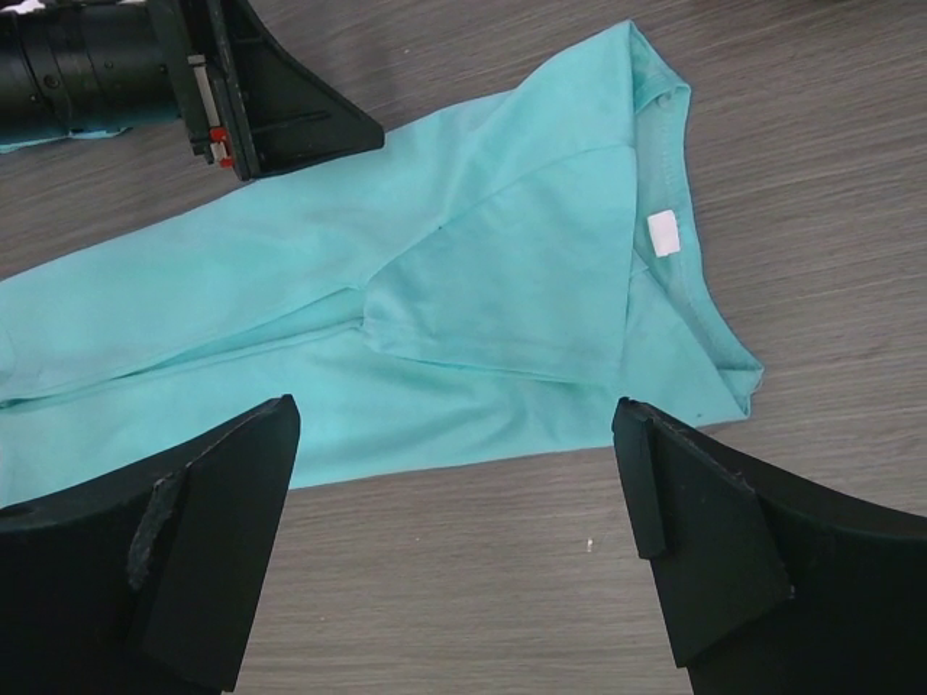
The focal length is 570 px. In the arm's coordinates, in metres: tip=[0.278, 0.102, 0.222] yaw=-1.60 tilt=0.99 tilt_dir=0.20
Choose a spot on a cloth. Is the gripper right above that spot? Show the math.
Cloth: pixel (455, 293)
Spot straight below the gripper: (569, 404)
Gap right in the image ≈ -0.070 m
Gap up in the image ≈ 0.069 m
Image right, in the arm's axes = (cos(yaw), sin(yaw)) = (cos(-1.60), sin(-1.60)) = (-0.029, -1.000)
Image up, in the arm's axes = (-sin(yaw), cos(yaw)) = (1.000, -0.029)
Move = gap right × image right + gap up × image up = -0.070 × (-0.029, -1.000) + 0.069 × (1.000, -0.029) = (0.071, 0.068) m
Target = tip + move = (0.278, 0.102) + (0.071, 0.068) = (0.349, 0.170) m
Length of the move = √(0.071² + 0.068²) = 0.098 m
Lined up (within 0.02 m)? 0.098 ≥ 0.02, so no
